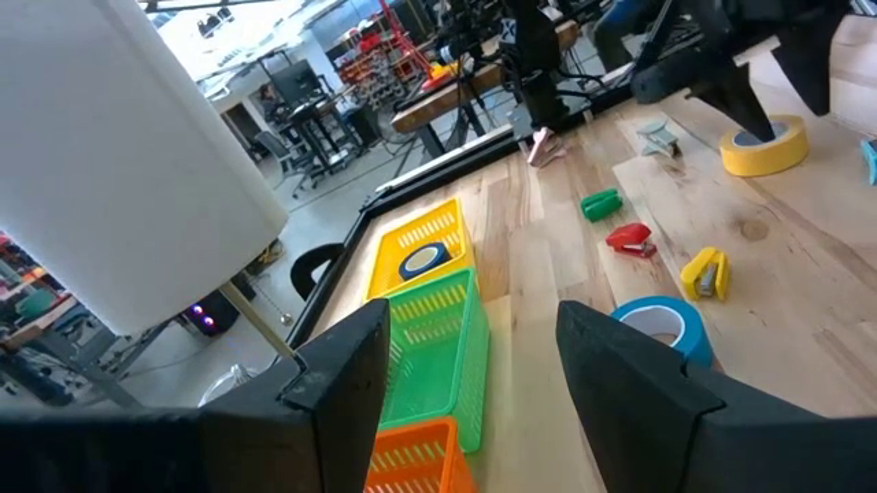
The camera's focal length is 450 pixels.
Q: Because of the yellow stapler @ 703,271, which side of the frame is the risky lane, left or right?
A: right
Q: From the camera's perspective, if the gripper moves sideways to knock the yellow stapler @ 703,271 aside, is the gripper side closest to the yellow stapler @ 703,271 its right or left?
A: right
